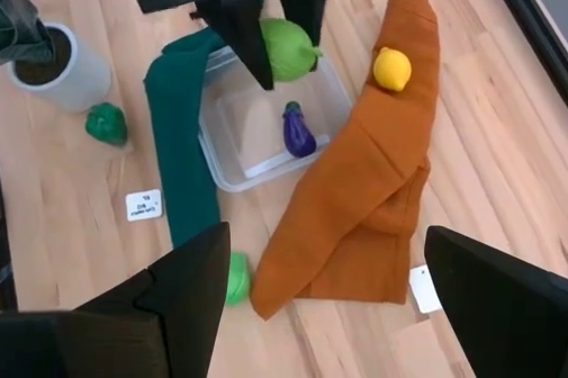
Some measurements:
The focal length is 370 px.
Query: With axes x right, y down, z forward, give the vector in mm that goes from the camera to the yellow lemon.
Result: (122, -133, 434)
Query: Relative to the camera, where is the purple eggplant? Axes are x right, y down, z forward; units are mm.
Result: (9, -57, 433)
